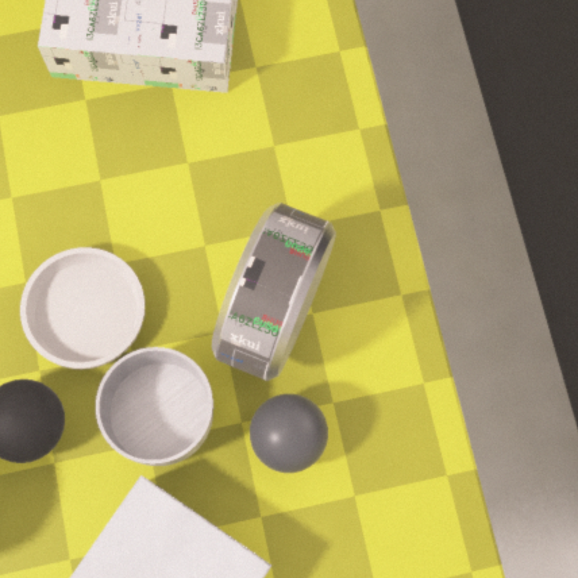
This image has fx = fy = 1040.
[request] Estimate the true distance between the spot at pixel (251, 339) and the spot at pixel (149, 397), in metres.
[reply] approx. 0.09 m
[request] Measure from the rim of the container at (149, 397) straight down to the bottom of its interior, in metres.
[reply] approx. 0.03 m
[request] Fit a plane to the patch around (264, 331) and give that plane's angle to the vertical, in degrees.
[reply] approx. 50°
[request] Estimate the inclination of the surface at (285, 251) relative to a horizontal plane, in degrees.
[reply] approx. 13°
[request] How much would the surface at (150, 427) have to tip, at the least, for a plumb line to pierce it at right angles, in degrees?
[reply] approx. 0°
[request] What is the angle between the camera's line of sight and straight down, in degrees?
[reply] approx. 14°
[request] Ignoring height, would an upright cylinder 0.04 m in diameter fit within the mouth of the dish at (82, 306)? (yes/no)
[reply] yes
